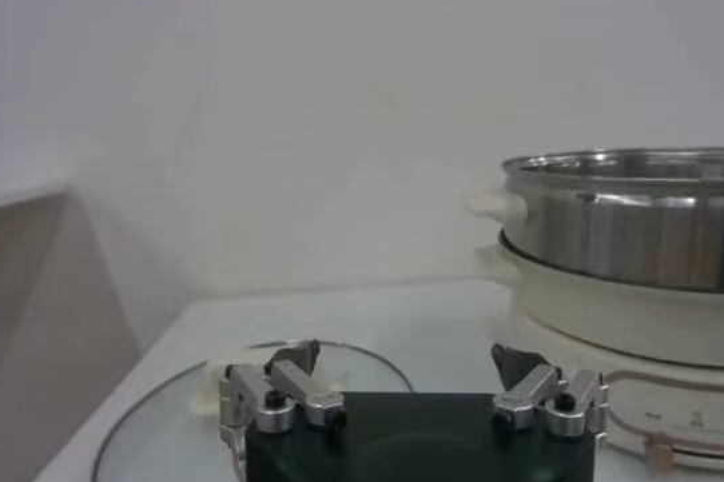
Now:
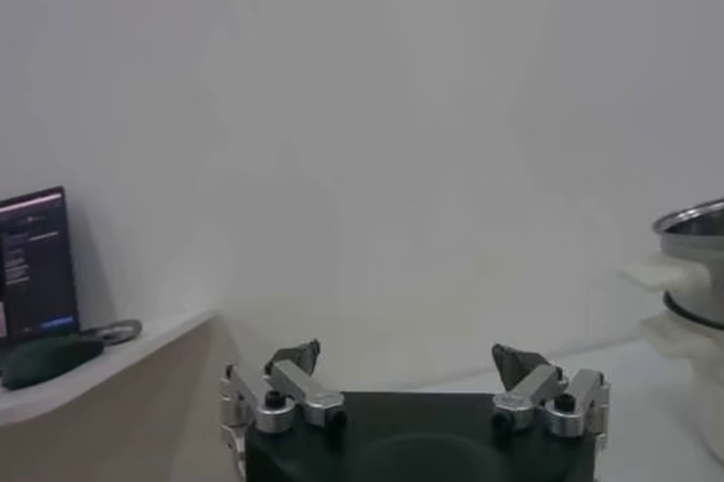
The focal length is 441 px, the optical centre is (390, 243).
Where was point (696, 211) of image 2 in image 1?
[545, 160]
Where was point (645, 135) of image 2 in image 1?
[536, 85]
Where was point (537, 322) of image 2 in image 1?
[405, 247]
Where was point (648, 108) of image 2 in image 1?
[543, 59]
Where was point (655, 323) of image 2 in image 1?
[484, 252]
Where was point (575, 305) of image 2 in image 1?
[442, 236]
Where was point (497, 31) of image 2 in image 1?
out of view
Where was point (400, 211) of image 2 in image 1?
[286, 114]
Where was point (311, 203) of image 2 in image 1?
[191, 87]
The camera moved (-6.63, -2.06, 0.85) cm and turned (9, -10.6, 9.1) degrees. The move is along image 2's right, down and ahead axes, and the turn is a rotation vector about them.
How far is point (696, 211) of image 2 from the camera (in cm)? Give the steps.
In image 1: (545, 160)
Lens distortion: small
Corrected for the turn = (545, 160) rotated by (-9, 10.6, -9.1) degrees = (628, 195)
Disparity in x = 628 - 696 = -68 px
Pixels from centre = 628 - 390 = 238 px
Depth = (focal length * move right - pixels from centre * move ahead) / disparity = (441 * (-6.63) - 238 * 0.85) / (-68) = (-2923.83 - 202.3) / (-68) = -3126.13 / (-68) = 46.0 cm
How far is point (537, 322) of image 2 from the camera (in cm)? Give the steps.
In image 1: (405, 247)
Lens distortion: small
Corrected for the turn = (405, 247) rotated by (-9, 10.6, -9.1) degrees = (495, 309)
Disparity in x = 495 - 537 = -42 px
Pixels from centre = 495 - 390 = 105 px
Depth = (focal length * move right - pixels from centre * move ahead) / disparity = (441 * (-6.63) - 105 * 0.85) / (-42) = (-2923.83 - 89.25) / (-42) = -3013.08 / (-42) = 71.7 cm
